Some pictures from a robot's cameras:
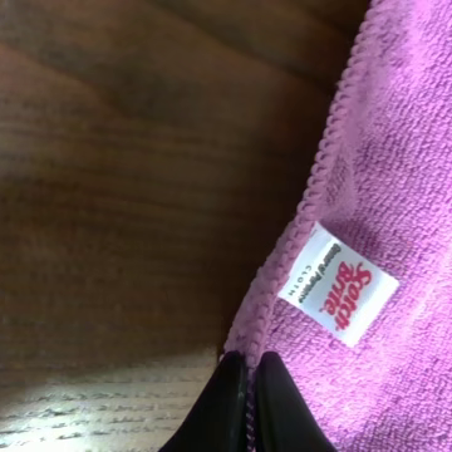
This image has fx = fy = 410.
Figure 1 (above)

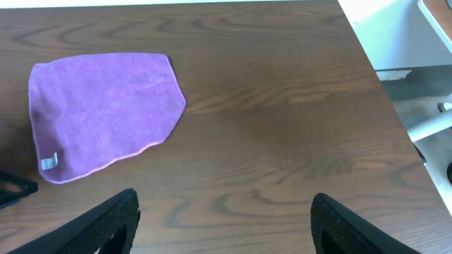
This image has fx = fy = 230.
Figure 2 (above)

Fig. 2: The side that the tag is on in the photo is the left.
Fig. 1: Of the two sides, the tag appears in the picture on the right.
